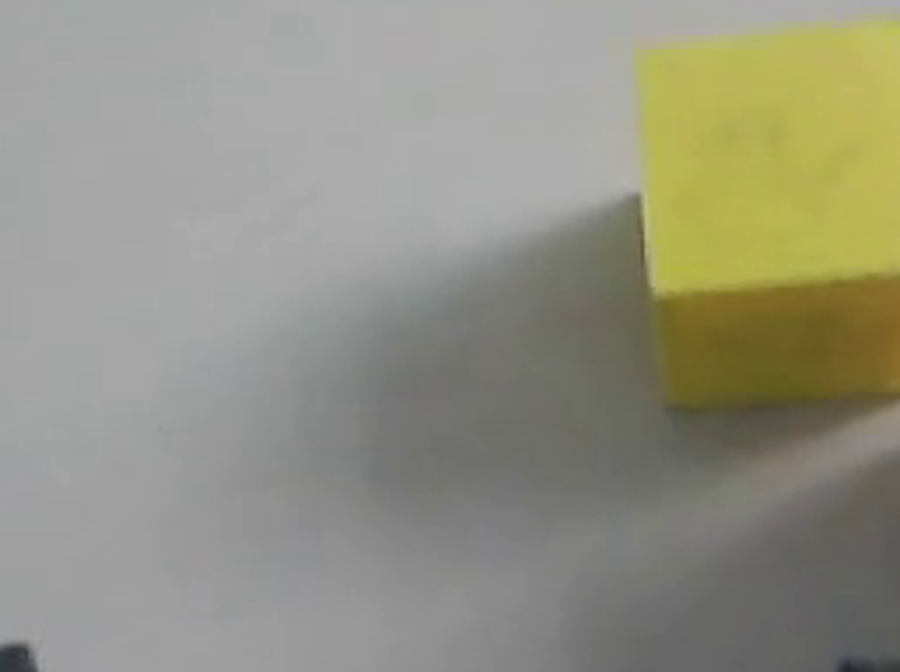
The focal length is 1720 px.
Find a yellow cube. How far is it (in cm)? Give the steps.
Position in the image: (793, 169)
Opposite edges: (781, 32), (810, 398)
Size in pixels = √((810 - 781)² + (398 - 32)²) = 367 px
Real size ≈ 8.2 cm
Depth = focal length · real size / size in pixels = 1720 · 8.2 / 367 = 38.4 cm
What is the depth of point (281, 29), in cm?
47.2
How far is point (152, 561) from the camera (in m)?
0.408
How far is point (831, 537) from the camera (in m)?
0.383
